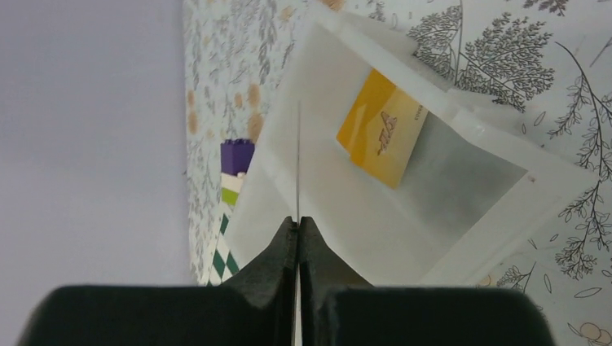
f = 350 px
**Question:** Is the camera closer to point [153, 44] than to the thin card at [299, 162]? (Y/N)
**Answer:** N.

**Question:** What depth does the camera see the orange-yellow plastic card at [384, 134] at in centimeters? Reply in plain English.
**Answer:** The camera is 27.6 cm from the orange-yellow plastic card at [384, 134].

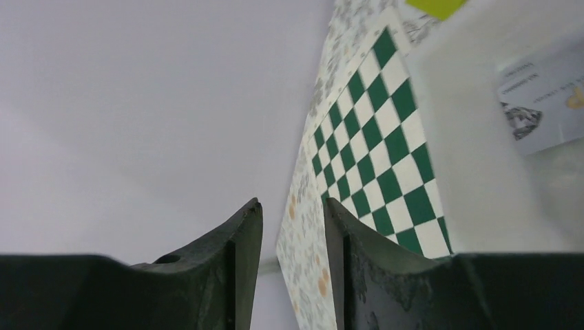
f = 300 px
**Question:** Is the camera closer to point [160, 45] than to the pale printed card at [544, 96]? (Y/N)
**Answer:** N.

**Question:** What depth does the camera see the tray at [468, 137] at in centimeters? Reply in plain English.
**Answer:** The camera is 19.7 cm from the tray at [468, 137].

